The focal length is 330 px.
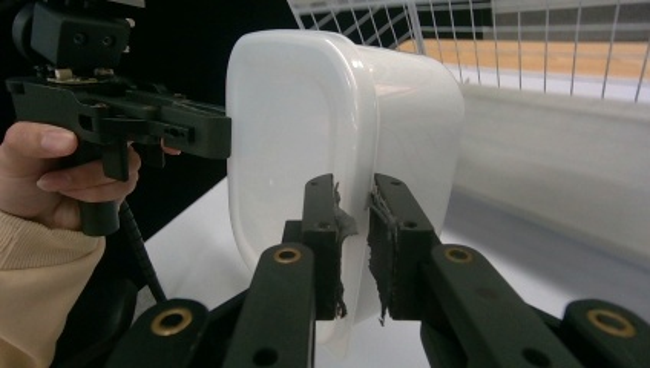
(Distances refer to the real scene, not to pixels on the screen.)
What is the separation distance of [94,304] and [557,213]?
492 mm

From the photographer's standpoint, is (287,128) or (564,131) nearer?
(287,128)

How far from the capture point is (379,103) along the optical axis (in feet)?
0.381

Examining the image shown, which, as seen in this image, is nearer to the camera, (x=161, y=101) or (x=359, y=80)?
(x=359, y=80)

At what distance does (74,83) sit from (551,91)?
437 mm

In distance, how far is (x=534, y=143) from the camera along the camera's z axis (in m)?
0.321

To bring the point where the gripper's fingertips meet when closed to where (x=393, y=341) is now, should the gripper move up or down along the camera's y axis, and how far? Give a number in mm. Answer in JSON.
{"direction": "down", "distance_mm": 119}

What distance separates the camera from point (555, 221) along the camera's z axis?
26.2 cm

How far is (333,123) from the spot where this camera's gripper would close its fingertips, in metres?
0.028

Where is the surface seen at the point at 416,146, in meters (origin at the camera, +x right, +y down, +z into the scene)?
(0.038, -0.015, 0.138)

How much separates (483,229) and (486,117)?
0.469 ft

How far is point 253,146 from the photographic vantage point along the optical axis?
7.19 inches

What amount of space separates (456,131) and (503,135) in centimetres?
22.1

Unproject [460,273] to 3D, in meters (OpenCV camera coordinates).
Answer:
(0.026, 0.017, 0.064)

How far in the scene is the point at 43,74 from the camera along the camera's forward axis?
19.4 cm

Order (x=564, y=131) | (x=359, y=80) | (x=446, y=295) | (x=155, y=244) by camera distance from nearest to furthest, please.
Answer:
(x=446, y=295), (x=359, y=80), (x=564, y=131), (x=155, y=244)

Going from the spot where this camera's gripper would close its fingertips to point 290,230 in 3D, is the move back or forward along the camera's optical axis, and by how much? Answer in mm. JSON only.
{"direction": "back", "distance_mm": 25}

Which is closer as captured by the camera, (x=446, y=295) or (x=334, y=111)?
(x=446, y=295)

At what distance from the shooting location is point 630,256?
22.9cm

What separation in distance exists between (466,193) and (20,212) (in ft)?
1.164

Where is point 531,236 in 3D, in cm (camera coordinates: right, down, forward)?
(17.2, 4.4, 27.5)

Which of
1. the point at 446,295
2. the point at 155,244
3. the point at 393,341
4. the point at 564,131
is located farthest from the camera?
the point at 155,244

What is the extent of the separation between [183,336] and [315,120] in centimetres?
9.6

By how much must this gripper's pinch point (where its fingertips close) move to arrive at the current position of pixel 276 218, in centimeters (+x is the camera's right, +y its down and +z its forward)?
(-3.4, 1.2, 6.2)

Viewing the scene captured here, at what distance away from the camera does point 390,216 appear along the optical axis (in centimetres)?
8.3

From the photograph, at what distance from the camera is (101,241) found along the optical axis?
268mm

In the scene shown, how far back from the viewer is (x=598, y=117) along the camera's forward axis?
311mm
